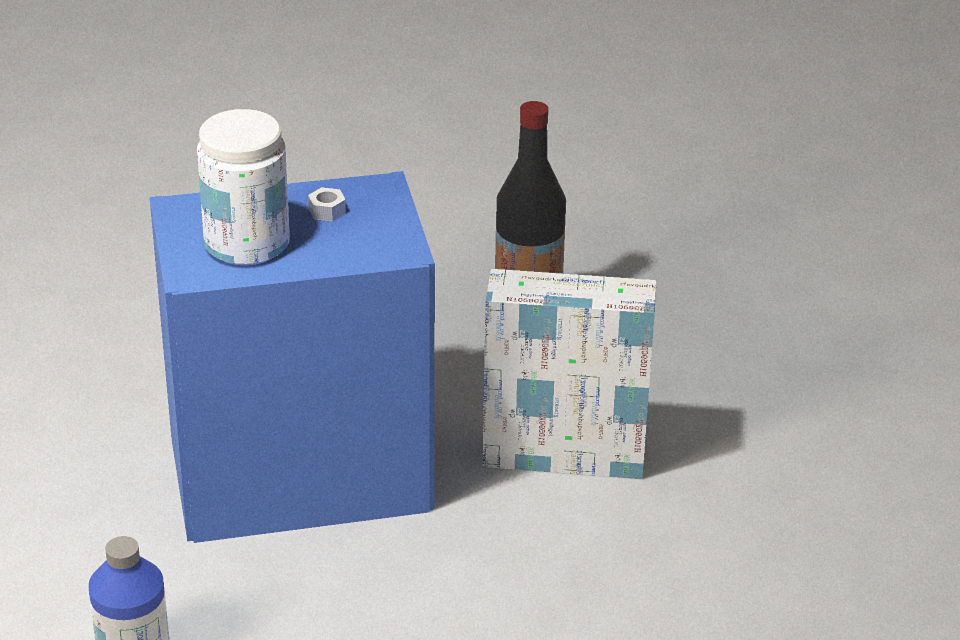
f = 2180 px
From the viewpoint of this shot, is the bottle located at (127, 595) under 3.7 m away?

Yep

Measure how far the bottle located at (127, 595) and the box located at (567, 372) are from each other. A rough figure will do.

About 0.5 m, straight-line.

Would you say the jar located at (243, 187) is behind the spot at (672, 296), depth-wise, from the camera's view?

Nope

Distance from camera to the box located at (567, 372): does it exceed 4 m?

Nope

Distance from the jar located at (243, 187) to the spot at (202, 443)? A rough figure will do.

Somewhere around 0.3 m.

